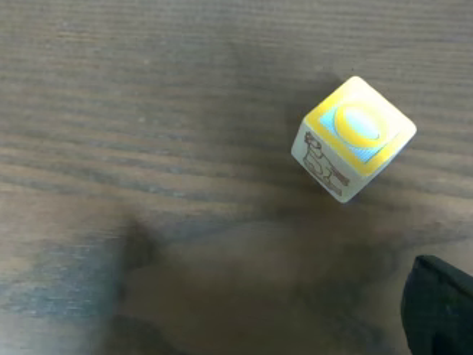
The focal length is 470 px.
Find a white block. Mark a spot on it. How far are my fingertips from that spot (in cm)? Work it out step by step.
Where the fingertips would meet: at (180, 279), depth ≈ 9.5 cm
White block: at (356, 132), depth ≈ 16.4 cm
Forward = object depth − fingertip depth = 16.4 − 9.5 = 6.9 cm
Right of the fingertips ≈ 6.1 cm
Down from the fingertips ≈ -2.7 cm
Total distance = √(forward² + right² + down²) = √(6.9² + 6.1² + (-2.7)²) = 9.6 cm
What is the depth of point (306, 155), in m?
0.18
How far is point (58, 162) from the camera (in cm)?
19.8
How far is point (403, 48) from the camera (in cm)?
21.9
